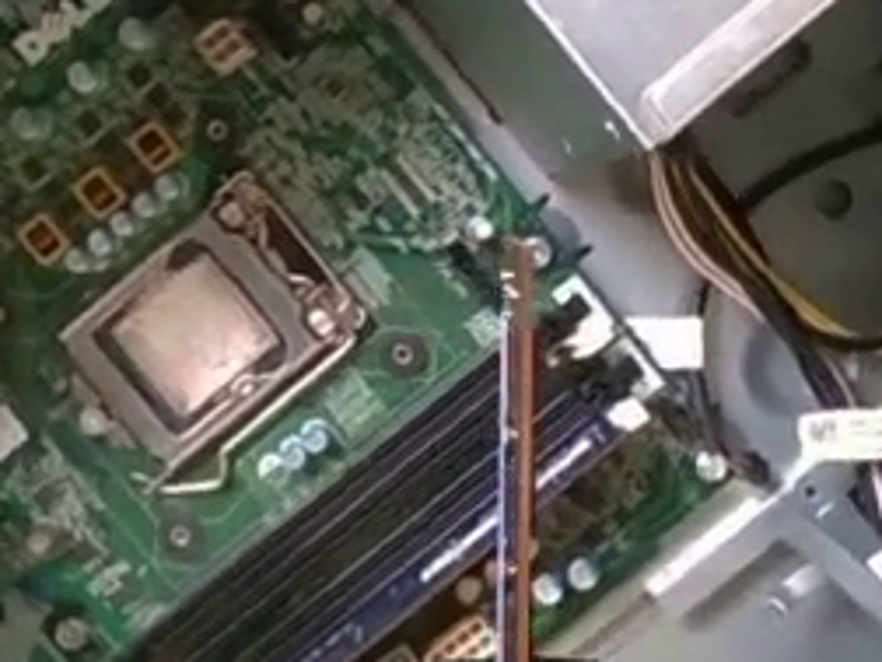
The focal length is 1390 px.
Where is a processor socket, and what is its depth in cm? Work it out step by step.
Location: (236, 316)
Edge pixels: (116, 416), (312, 246)
Apparent size = sqrt((312 - 116)^2 + (416 - 246)^2) = 259 px
True size ≈ 6.7 cm
Depth = focal length * true size / apparent size = 1390 * 6.7 / 259 = 36.0 cm
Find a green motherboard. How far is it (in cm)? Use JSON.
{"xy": [78, 288], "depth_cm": 35.9}
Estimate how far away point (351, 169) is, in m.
0.36
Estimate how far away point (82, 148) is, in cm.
35.8
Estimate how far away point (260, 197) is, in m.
0.35
